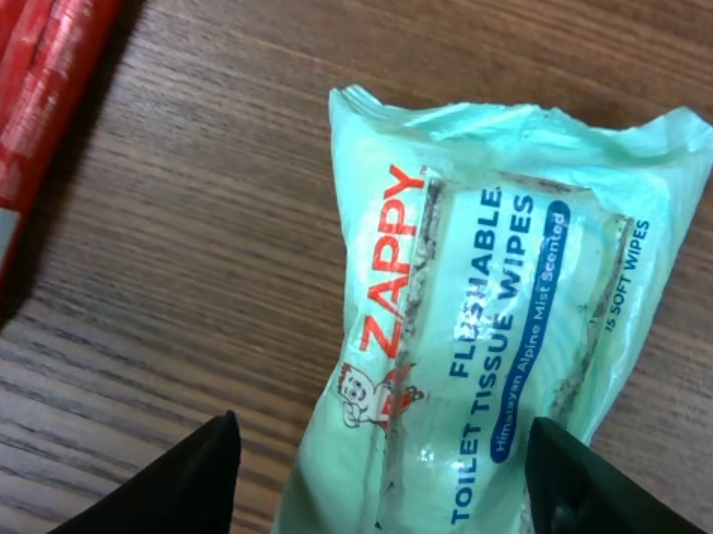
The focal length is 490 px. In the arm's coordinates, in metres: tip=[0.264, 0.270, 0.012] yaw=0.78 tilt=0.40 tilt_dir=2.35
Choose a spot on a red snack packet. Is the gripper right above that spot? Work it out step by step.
Red snack packet: at (77, 35)
Spot straight below the gripper: (380, 441)
Offset right in the image: about -0.070 m
Offset up in the image: about 0.084 m
Image right, in the arm's axes = (cos(yaw), sin(yaw)) = (cos(0.78), sin(0.78)) = (0.711, 0.703)
Image up, in the arm's axes = (-sin(yaw), cos(yaw)) = (-0.703, 0.711)
Move = offset right * image right + offset up * image up = -0.070 * (0.711, 0.703) + 0.084 * (-0.703, 0.711) = (-0.109, 0.011) m
Target = tip + move = (0.264, 0.270) + (-0.109, 0.011) = (0.155, 0.281) m
Distance to move = sqrt((-0.109)^2 + 0.011^2) = 0.110 m
Lined up (within 0.02 m)? 0.110 >= 0.02, so no
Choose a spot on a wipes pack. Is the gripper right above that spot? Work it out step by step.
Wipes pack: at (518, 209)
Spot straight below the gripper: (380, 441)
Offset right in the image: about 0.022 m
Offset up in the image: about 0.045 m
Image right, in the arm's axes = (cos(yaw), sin(yaw)) = (cos(0.78), sin(0.78)) = (0.711, 0.703)
Image up, in the arm's axes = (-sin(yaw), cos(yaw)) = (-0.703, 0.711)
Move = offset right * image right + offset up * image up = 0.022 * (0.711, 0.703) + 0.045 * (-0.703, 0.711) = (-0.016, 0.047) m
Target = tip + move = (0.264, 0.270) + (-0.016, 0.047) = (0.248, 0.317) m
Distance to move = sqrt((-0.016)^2 + 0.047^2) = 0.050 m
Lined up (within 0.02 m)? 0.050 >= 0.02, so no
